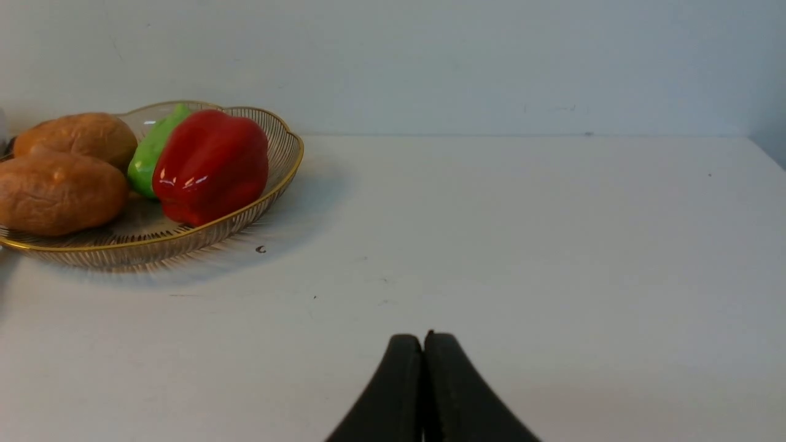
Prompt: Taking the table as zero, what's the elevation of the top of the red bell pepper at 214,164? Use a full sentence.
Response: The top of the red bell pepper at 214,164 is 7.6 cm above the table.

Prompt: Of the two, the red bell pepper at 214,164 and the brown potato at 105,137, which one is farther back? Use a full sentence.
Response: Of the red bell pepper at 214,164 and the brown potato at 105,137, the more remote from the camera is the brown potato.

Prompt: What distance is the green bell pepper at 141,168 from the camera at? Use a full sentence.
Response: From where the picture was taken, the green bell pepper at 141,168 is about 44.0 cm away.

